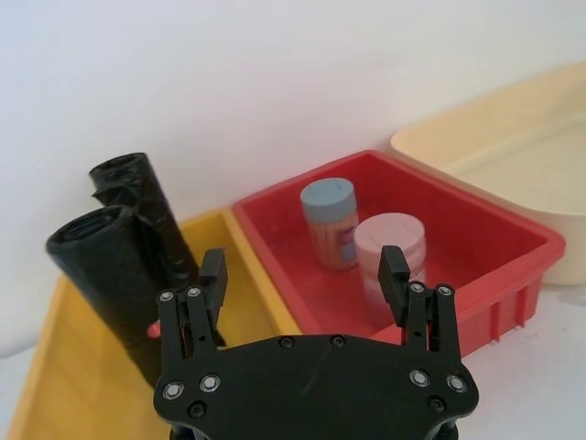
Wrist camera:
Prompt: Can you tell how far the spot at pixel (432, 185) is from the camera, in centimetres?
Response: 33.4 centimetres

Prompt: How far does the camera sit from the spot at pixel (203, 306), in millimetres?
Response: 146 millimetres

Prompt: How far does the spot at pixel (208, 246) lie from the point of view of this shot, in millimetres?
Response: 390 millimetres

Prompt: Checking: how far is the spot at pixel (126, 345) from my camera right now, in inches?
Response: 8.8 inches

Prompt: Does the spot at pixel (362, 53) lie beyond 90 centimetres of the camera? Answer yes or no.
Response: no

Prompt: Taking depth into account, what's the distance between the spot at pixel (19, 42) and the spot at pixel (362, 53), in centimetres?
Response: 31.8 centimetres

